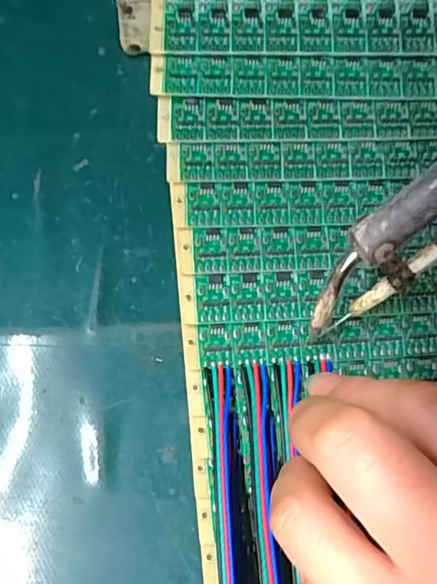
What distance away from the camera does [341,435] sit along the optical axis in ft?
0.389

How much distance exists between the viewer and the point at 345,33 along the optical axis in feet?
0.734

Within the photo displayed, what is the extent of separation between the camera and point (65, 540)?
0.187m

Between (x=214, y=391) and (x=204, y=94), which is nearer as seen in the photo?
(x=214, y=391)

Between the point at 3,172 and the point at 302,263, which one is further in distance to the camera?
the point at 3,172

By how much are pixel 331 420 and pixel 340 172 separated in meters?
0.111

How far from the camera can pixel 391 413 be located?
134 mm

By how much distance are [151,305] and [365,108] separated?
0.348 feet

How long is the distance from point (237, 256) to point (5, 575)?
147 mm

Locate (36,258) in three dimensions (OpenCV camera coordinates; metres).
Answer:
(-0.079, -0.011, 0.239)

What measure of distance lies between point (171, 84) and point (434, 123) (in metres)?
0.094

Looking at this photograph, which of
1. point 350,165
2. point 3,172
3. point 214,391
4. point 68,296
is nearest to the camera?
point 214,391

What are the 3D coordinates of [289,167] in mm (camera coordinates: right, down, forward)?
(24, -40, 209)

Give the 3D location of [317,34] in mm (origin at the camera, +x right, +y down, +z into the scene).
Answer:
(35, -86, 223)

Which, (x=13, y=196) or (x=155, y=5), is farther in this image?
(x=13, y=196)

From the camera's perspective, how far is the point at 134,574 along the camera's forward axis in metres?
0.182

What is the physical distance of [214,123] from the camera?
0.213m

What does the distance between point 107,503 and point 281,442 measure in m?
0.072

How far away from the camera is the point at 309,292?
7.73 inches

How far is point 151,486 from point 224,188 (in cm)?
11.3

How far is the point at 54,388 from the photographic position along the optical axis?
0.214 meters

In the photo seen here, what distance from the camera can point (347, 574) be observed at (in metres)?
0.110

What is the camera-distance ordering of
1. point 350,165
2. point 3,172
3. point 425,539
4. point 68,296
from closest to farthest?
point 425,539, point 350,165, point 68,296, point 3,172
